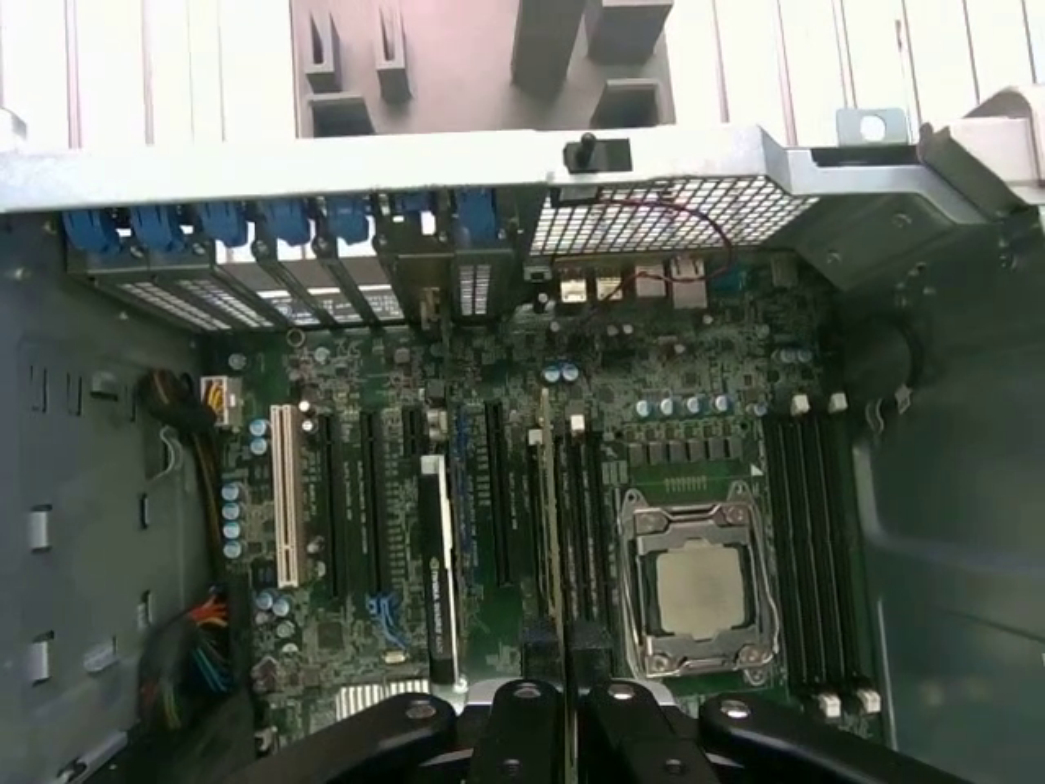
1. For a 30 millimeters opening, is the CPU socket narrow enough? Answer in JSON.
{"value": false}
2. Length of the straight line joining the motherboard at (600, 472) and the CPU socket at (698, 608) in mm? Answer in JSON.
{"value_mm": 82}
